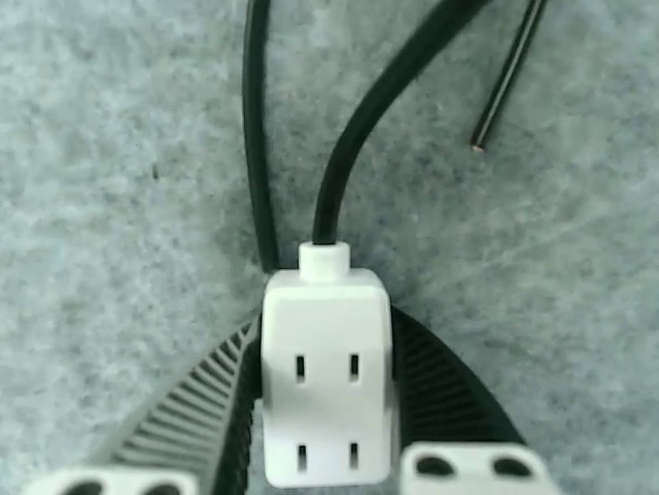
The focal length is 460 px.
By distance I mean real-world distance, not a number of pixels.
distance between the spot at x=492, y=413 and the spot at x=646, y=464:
9.9 cm
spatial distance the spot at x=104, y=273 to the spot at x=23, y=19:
5.7 cm
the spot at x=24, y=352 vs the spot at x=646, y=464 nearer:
the spot at x=24, y=352
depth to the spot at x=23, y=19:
9.6 cm
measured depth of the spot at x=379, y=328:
9.9 cm
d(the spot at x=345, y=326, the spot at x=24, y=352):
8.2 cm
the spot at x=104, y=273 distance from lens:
11.3 cm
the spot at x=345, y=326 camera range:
9.8 cm
